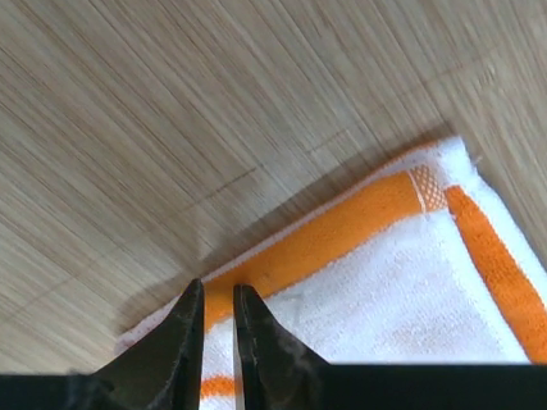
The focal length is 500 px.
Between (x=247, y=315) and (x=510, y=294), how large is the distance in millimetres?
110

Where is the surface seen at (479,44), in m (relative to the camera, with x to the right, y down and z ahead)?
(0.053, -0.041, 0.135)

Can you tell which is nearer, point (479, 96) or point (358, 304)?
point (479, 96)

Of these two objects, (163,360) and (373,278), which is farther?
(373,278)

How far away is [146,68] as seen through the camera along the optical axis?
0.397 ft

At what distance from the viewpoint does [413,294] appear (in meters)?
0.170

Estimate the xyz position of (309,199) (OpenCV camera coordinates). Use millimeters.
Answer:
(10, -2, 148)

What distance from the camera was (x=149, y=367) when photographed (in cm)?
8.1

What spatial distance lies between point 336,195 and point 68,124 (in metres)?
0.076

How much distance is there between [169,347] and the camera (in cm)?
9.1

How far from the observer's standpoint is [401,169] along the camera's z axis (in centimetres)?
14.7

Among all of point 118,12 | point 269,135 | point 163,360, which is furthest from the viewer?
point 269,135

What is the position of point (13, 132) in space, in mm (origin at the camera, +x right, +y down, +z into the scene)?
(-65, -18, 122)

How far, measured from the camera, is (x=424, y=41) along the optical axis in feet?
0.432

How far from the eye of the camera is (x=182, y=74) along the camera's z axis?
12.4 cm

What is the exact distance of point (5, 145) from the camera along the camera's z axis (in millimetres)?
123

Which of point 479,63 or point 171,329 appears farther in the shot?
point 479,63

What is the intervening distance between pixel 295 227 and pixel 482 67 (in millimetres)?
66

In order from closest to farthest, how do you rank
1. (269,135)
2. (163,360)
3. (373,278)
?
(163,360) < (269,135) < (373,278)

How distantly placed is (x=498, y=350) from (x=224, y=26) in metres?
0.152

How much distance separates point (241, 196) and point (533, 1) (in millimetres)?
89

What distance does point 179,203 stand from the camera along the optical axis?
5.51 inches
